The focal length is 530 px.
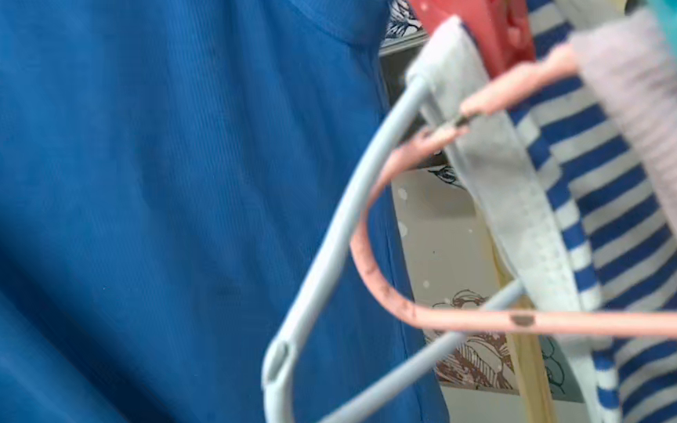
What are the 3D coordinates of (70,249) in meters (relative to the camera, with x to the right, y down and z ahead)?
(-0.110, 0.016, 0.234)

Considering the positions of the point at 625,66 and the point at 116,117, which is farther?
the point at 116,117

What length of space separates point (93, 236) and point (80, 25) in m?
0.079

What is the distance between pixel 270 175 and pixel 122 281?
0.259 ft

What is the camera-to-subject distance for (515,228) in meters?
0.108

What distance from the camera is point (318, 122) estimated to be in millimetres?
262

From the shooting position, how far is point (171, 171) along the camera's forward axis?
243 mm

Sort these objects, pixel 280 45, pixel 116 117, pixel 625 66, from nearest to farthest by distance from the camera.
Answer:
pixel 625 66 < pixel 116 117 < pixel 280 45

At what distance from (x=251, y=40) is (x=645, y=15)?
0.203m

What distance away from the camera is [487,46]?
0.103 metres

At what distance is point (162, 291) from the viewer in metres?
0.245

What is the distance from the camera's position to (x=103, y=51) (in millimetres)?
231

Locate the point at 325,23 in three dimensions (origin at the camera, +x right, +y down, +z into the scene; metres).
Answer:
(-0.004, -0.080, 0.251)

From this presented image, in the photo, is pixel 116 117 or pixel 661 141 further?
pixel 116 117

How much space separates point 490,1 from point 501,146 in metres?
0.025

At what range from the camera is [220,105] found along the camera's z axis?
24.6 cm

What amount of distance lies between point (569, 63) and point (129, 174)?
0.198m

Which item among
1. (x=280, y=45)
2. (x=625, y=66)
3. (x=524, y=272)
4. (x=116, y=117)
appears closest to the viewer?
(x=625, y=66)

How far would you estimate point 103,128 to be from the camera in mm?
231

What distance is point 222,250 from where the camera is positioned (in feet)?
0.832

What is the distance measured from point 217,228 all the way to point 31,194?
2.87 inches

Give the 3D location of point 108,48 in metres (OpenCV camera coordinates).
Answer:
(-0.092, -0.061, 0.231)

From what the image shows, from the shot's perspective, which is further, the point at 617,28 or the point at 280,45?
the point at 280,45
